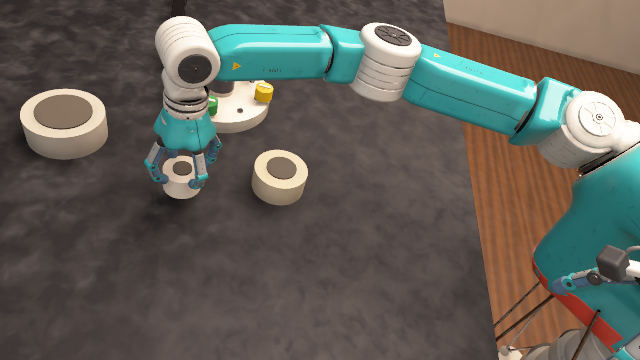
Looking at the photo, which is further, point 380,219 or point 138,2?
point 138,2

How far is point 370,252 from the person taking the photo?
81.5 cm

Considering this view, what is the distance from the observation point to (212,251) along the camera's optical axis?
0.747 metres

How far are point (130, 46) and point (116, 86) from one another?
150 millimetres

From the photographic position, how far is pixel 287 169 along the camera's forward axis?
2.755ft

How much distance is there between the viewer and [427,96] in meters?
0.700

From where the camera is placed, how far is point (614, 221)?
0.637 m

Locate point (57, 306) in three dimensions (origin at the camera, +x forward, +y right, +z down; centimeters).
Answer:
(63.5, -35.2, 17.0)

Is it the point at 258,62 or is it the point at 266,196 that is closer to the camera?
the point at 258,62

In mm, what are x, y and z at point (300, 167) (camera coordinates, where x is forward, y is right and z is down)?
(855, -35, -23)

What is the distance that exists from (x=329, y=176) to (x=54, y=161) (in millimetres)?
482

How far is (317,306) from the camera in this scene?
721 millimetres

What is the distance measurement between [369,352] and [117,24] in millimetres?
925

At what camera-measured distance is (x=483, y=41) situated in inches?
126.37

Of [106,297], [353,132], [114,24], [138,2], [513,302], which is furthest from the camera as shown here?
[513,302]

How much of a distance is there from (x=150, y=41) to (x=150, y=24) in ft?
0.244

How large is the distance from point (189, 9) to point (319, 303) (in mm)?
874

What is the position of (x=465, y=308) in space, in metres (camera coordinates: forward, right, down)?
(0.779, 0.240, 0.212)

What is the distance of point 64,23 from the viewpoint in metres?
1.067

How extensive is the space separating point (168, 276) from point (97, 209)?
0.555 ft

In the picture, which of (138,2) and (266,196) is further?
(138,2)

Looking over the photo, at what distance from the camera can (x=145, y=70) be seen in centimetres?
101.7

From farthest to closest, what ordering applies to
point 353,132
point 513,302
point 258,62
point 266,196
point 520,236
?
1. point 520,236
2. point 513,302
3. point 353,132
4. point 266,196
5. point 258,62
